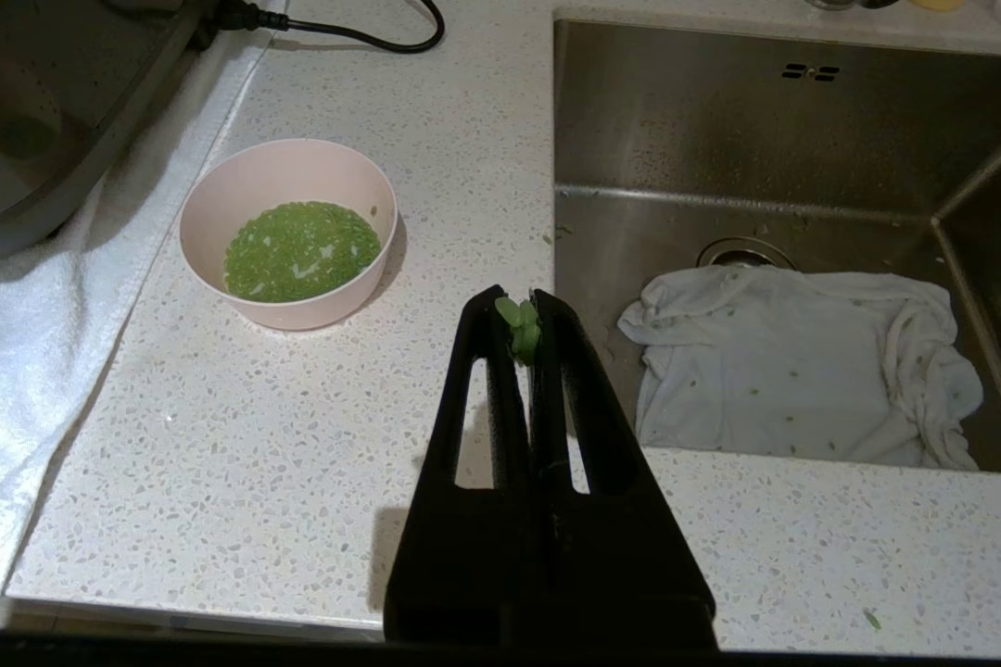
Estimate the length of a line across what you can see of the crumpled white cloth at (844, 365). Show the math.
True span ≈ 30.1 cm
Edges: (642, 350), (977, 376)
Apparent span = √((977 − 642)² + (376 − 350)²) = 336 px
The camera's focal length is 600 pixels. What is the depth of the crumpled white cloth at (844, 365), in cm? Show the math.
Distance = focal length × true span ÷ apparent span = 600 × 30.1 ÷ 336 = 53.8 cm
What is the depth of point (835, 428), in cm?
52.1
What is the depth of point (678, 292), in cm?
58.4
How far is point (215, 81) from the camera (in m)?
0.430
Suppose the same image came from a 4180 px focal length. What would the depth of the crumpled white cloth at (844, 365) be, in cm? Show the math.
Distance = focal length × true span ÷ apparent span = 4180 × 30.1 ÷ 336 = 374.5 cm
